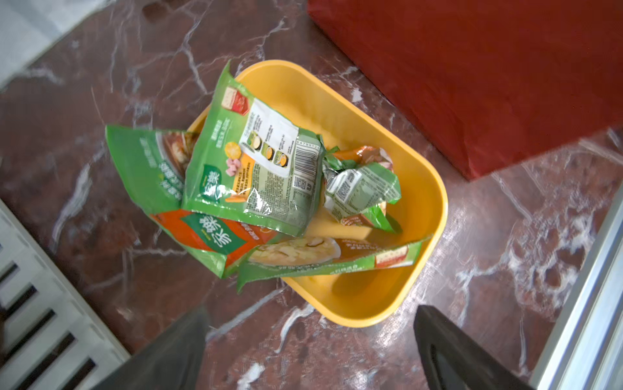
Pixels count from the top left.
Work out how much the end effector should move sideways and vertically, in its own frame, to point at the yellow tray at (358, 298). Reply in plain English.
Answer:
It's 0.049 m to the right and 0.103 m down in the gripper's frame.
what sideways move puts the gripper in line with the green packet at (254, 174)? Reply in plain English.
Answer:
Looks like 0.055 m to the left.
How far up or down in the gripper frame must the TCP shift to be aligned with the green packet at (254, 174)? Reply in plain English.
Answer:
Approximately 0.007 m up.
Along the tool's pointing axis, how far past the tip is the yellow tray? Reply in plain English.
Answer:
I'd say 0.093 m.
